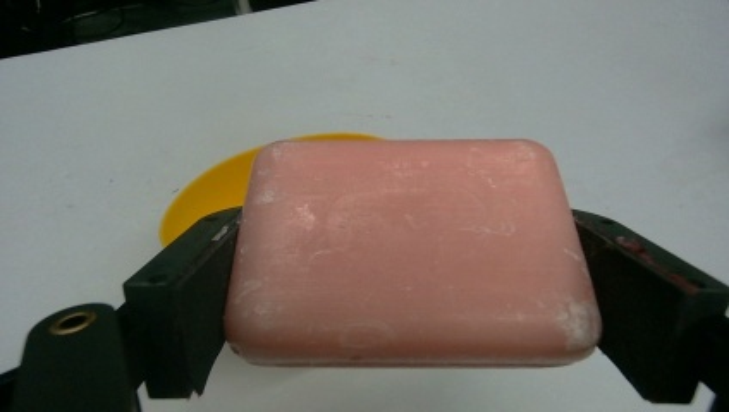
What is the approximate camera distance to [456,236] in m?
0.077

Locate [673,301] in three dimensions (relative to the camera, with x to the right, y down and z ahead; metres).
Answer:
(0.052, 0.016, 0.063)

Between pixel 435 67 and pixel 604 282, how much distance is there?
0.285m

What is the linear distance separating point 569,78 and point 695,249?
172mm

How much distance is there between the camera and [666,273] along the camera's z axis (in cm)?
6.5

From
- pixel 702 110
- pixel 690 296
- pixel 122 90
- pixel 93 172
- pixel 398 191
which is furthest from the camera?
pixel 702 110

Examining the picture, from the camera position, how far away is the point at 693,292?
60 mm

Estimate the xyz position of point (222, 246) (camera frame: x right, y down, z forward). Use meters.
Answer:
(-0.029, 0.008, 0.077)

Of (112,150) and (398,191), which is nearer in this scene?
(398,191)

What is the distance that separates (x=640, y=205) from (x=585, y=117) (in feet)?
0.283

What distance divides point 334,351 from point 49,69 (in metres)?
0.365

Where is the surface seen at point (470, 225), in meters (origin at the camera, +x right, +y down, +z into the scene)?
(0.022, 0.004, 0.079)

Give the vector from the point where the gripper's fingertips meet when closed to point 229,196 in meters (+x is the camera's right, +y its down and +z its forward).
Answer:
(-0.079, -0.013, 0.079)

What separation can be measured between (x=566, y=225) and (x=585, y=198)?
20.7cm

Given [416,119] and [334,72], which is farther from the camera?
[334,72]

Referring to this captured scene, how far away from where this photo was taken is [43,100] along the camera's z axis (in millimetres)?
278

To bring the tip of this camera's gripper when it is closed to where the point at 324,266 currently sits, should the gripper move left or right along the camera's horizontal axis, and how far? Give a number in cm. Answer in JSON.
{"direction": "left", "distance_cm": 1.8}

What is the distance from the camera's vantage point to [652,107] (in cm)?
31.4

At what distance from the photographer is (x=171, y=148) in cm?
25.8

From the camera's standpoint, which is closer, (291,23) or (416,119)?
(416,119)

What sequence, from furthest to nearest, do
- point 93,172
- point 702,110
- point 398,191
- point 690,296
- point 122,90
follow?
point 702,110 → point 122,90 → point 93,172 → point 398,191 → point 690,296

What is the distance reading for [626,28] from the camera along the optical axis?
1.256 ft

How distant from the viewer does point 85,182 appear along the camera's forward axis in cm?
23.8

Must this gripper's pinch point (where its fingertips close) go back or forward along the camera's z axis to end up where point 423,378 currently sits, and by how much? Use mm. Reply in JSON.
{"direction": "forward", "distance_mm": 71}

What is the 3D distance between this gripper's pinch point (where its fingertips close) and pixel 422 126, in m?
0.187

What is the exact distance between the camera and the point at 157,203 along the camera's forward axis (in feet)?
0.763

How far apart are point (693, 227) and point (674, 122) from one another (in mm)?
108
